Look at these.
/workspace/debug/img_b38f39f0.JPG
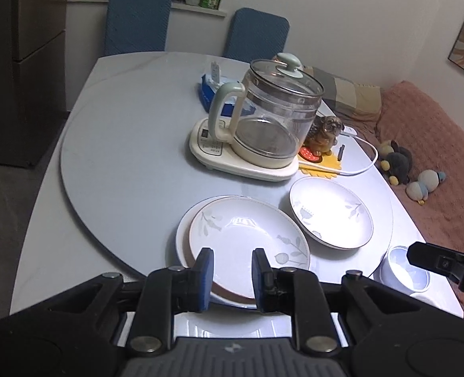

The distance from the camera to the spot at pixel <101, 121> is 25.2 inches.
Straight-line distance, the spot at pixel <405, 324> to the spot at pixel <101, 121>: 27.7 inches.
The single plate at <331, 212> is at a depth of 23.6 inches.
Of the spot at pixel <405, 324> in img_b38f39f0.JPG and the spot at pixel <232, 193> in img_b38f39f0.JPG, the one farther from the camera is the spot at pixel <232, 193> in img_b38f39f0.JPG.
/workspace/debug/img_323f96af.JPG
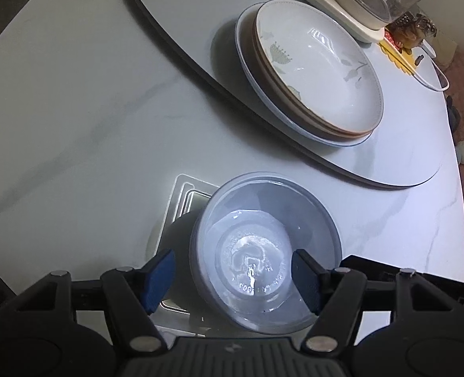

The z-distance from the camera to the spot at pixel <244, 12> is 11.5 inches.
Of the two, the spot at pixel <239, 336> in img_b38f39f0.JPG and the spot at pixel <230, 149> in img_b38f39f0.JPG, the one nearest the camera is the spot at pixel <239, 336> in img_b38f39f0.JPG.
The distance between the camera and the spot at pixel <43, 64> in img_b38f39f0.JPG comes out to 50.5 inches.
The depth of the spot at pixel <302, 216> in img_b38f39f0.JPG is 22.0 inches.
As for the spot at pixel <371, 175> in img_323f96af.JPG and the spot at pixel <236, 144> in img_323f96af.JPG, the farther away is the spot at pixel <371, 175> in img_323f96af.JPG.
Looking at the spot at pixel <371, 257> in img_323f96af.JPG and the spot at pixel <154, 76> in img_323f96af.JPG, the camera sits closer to the spot at pixel <154, 76> in img_323f96af.JPG.
